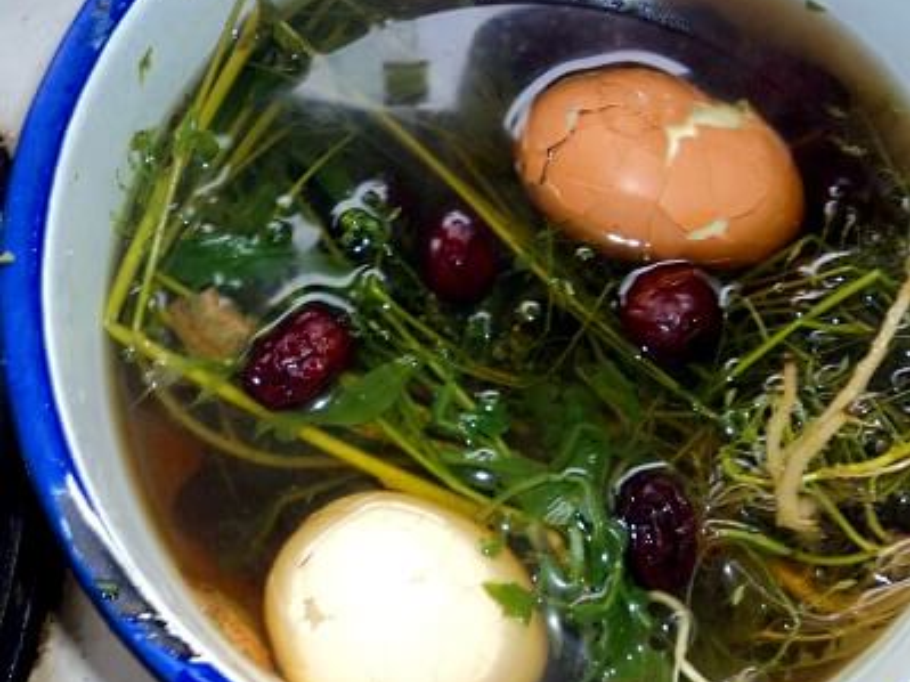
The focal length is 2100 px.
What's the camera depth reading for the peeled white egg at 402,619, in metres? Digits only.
0.389
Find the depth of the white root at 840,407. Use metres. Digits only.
0.396
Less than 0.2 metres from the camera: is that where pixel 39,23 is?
No.
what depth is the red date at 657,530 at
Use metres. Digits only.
0.401
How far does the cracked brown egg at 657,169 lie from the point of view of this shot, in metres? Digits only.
0.417
